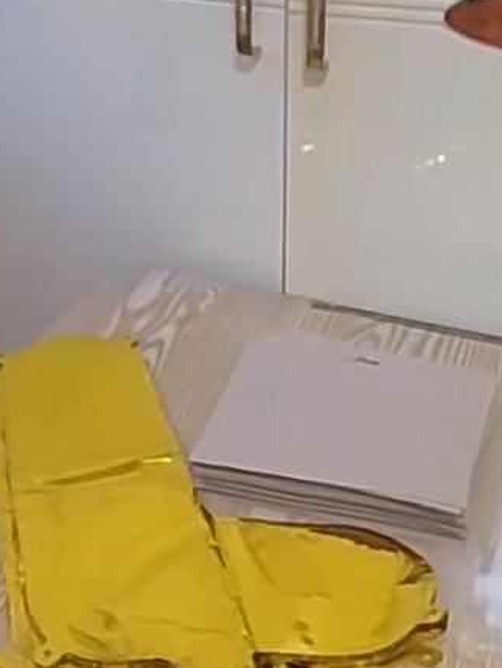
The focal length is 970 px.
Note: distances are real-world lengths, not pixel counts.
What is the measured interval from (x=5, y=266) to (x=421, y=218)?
535 mm

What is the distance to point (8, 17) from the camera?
1028 millimetres

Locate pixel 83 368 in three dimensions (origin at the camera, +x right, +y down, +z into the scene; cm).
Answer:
(-14.1, 3.0, 81.1)

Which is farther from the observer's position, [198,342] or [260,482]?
[198,342]

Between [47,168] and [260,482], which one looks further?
[47,168]

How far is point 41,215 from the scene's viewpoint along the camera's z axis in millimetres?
1126

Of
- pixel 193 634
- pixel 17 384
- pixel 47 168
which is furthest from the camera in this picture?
pixel 47 168

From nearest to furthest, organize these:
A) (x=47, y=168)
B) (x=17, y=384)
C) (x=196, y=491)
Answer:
(x=196, y=491) < (x=17, y=384) < (x=47, y=168)

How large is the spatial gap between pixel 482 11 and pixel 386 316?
28.4 cm

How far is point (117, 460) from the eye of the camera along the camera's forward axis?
2.357ft

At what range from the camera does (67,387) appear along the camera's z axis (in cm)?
79.6

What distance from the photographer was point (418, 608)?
0.590m

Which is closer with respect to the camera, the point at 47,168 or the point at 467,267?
the point at 467,267

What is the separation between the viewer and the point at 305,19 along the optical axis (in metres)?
0.803

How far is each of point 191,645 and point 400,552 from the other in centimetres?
15.6

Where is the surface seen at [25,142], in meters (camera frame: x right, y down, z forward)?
(-0.253, -0.215, 1.096)

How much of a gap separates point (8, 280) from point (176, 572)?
63.4cm

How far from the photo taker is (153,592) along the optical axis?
60.0 cm

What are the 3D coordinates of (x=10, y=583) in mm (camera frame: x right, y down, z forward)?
(-155, 161, 617)

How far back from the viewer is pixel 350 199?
2.890 feet

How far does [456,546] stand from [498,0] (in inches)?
16.58

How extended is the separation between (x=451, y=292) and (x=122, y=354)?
0.305 m

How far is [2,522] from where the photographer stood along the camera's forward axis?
26.18 inches
